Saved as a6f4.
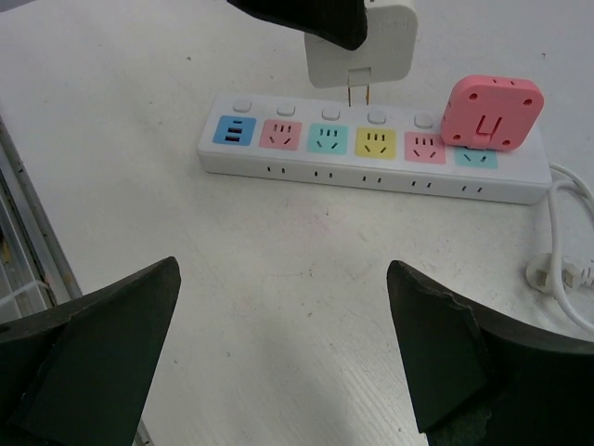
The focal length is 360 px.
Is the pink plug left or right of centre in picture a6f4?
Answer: Right
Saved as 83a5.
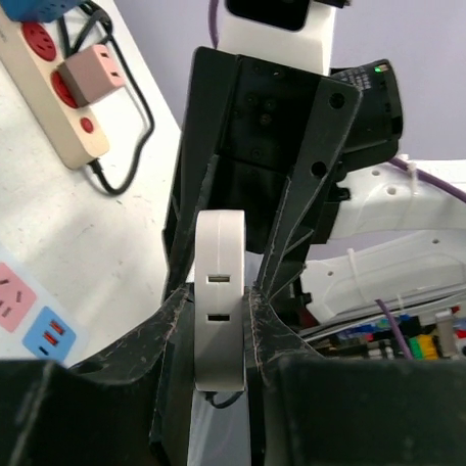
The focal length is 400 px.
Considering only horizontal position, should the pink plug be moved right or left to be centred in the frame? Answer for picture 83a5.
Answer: Right
